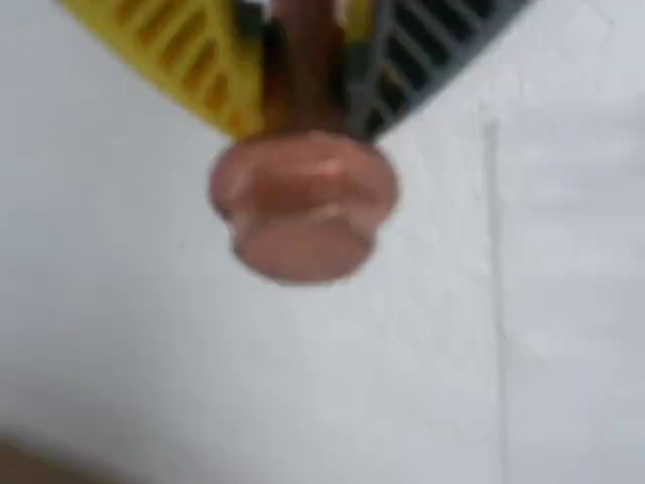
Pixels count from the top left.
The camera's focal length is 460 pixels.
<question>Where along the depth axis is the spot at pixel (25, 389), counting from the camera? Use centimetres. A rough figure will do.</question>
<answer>about 28 cm</answer>
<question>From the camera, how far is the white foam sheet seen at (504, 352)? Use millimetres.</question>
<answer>about 309 mm</answer>
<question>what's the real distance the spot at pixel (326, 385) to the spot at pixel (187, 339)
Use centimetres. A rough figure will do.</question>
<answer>about 9 cm</answer>
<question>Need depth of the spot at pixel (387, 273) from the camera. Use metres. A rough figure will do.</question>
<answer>about 0.31 m</answer>
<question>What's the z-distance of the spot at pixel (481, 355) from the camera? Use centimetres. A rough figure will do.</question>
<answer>about 31 cm</answer>
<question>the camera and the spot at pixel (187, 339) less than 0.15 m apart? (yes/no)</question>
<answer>no</answer>
